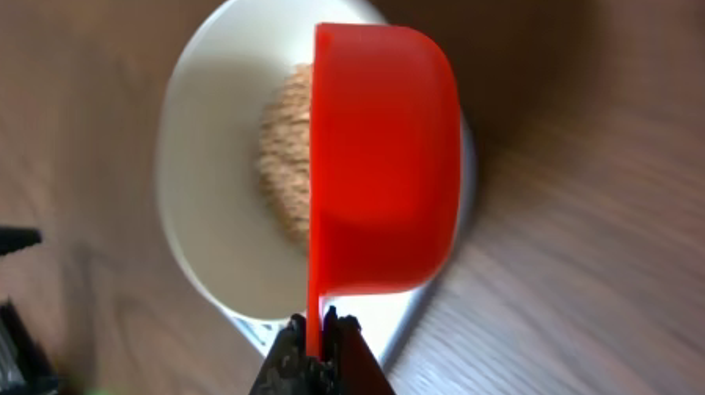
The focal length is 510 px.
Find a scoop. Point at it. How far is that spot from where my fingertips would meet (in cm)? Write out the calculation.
Where the fingertips would meet: at (303, 371), depth ≈ 9.5 cm
Scoop: at (383, 110), depth ≈ 9.4 cm
Forward = object depth - fingertip depth = 9.4 - 9.5 = -0.1 cm
Right of the fingertips ≈ 1.5 cm
Down from the fingertips ≈ -4.8 cm
Distance = √(forward² + right² + down²) = √((-0.1)² + 1.5² + (-4.8)²) = 5.0 cm
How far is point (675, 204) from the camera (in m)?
0.226
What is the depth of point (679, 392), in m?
0.222
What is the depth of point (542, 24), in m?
0.264
